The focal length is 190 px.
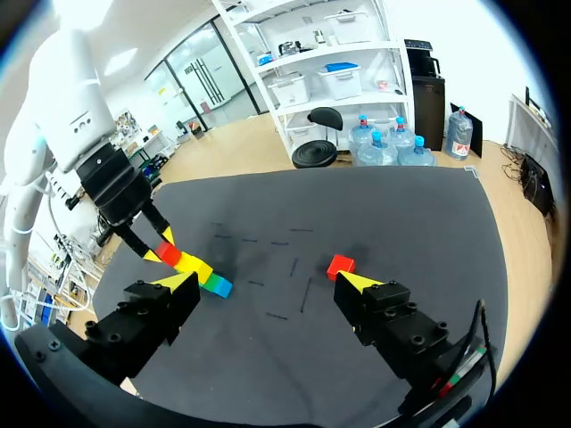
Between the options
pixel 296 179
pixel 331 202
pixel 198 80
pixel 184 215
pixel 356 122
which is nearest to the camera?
pixel 331 202

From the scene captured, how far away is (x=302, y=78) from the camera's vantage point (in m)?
1.141

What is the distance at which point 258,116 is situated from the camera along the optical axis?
328.8 centimetres

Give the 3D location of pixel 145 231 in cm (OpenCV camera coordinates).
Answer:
(-47.2, 8.8, 58.1)

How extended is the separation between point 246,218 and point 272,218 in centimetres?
6.7

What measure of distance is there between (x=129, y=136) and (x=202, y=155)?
2109mm

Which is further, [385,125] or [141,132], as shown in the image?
[141,132]

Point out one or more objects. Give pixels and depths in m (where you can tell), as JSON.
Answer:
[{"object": "cube wall", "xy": [198, 270]}, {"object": "loose red cube", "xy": [339, 265], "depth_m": 0.242}]

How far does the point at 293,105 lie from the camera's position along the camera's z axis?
134.3cm

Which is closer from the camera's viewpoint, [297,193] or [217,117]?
[297,193]

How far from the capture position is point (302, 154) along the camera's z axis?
47.19 inches

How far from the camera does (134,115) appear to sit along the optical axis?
304.6cm

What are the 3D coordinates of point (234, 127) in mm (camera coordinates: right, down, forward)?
(-745, -1547, 3332)

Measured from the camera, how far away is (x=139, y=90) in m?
2.924

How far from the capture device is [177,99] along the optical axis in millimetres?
3258

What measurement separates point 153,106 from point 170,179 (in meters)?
2.318

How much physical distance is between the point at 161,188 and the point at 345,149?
1.339m

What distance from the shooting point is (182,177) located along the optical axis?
104.66 inches
